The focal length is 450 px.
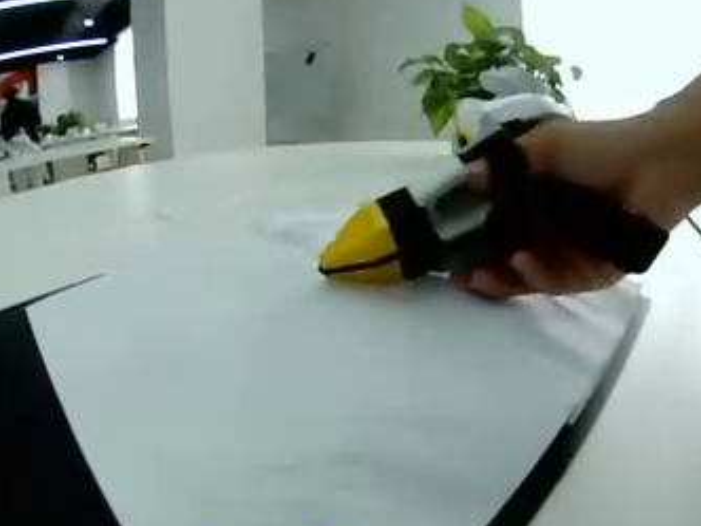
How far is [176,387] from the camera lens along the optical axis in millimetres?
181

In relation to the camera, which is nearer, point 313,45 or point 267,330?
point 267,330

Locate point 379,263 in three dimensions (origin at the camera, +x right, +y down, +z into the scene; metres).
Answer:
(0.017, 0.000, 0.260)

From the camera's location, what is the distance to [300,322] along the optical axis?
23.7cm

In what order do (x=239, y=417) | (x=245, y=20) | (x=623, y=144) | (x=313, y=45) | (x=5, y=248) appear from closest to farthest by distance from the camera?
(x=239, y=417)
(x=623, y=144)
(x=5, y=248)
(x=245, y=20)
(x=313, y=45)

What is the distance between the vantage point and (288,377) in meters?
0.19

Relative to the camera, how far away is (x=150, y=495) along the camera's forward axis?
123mm

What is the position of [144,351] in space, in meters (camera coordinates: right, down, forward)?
(-0.105, 0.044, 0.207)

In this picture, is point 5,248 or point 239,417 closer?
point 239,417

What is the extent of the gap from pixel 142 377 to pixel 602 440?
21.5cm

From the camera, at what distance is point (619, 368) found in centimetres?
22.0

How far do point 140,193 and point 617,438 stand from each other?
655mm

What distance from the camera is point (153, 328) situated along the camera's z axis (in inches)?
8.97

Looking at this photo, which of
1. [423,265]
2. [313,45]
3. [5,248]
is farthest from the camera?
[313,45]

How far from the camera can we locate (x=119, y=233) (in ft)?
1.37

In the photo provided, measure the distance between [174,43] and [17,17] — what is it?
163.59 inches

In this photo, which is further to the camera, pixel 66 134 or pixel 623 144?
pixel 66 134

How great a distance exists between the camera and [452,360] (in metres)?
0.20

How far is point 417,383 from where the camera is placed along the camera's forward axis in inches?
7.38

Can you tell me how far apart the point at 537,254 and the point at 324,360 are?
133 millimetres

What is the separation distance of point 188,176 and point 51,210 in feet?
0.83

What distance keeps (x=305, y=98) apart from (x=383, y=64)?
2.509ft

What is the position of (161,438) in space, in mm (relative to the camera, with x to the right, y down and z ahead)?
(-72, 66, 149)
